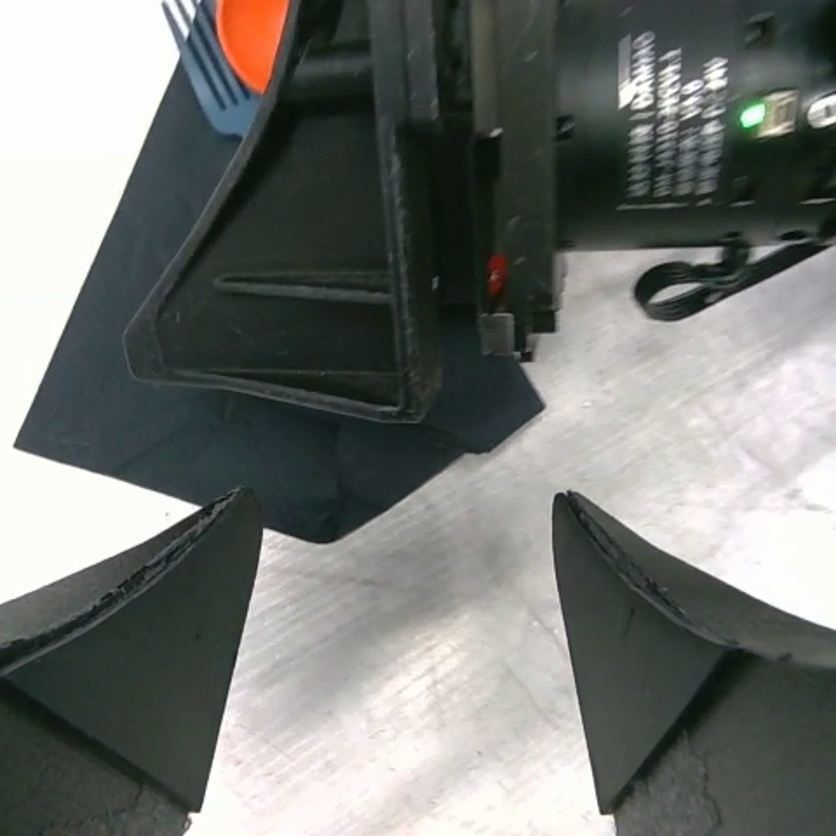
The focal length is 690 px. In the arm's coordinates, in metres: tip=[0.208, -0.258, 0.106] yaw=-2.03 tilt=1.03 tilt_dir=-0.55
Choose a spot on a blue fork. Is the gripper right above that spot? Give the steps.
Blue fork: at (229, 105)
Going straight down, the gripper lands at: (380, 509)
Error right in the image ~ -0.058 m
Error up in the image ~ 0.142 m
Image right, in the arm's axes = (cos(yaw), sin(yaw)) = (cos(-2.03), sin(-2.03)) = (-0.443, -0.896)
Image up, in the arm's axes = (-sin(yaw), cos(yaw)) = (0.896, -0.443)
Move = error right * image right + error up * image up = -0.058 * (-0.443, -0.896) + 0.142 * (0.896, -0.443) = (0.153, -0.011) m
New position = tip + move = (0.208, -0.258) + (0.153, -0.011) = (0.361, -0.269) m
Length of the move = sqrt(0.153**2 + (-0.011)**2) = 0.153 m
Lined up (within 0.02 m)? 0.153 >= 0.02, so no
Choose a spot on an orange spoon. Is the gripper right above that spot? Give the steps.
Orange spoon: at (258, 39)
Going straight down, the gripper lands at: (380, 509)
Error right in the image ~ -0.047 m
Error up in the image ~ 0.161 m
Image right, in the arm's axes = (cos(yaw), sin(yaw)) = (cos(-2.03), sin(-2.03)) = (-0.443, -0.896)
Image up, in the arm's axes = (-sin(yaw), cos(yaw)) = (0.896, -0.443)
Move = error right * image right + error up * image up = -0.047 * (-0.443, -0.896) + 0.161 * (0.896, -0.443) = (0.165, -0.029) m
New position = tip + move = (0.208, -0.258) + (0.165, -0.029) = (0.373, -0.287) m
Length of the move = sqrt(0.165**2 + (-0.029)**2) = 0.168 m
Lined up (within 0.02 m)? 0.168 >= 0.02, so no
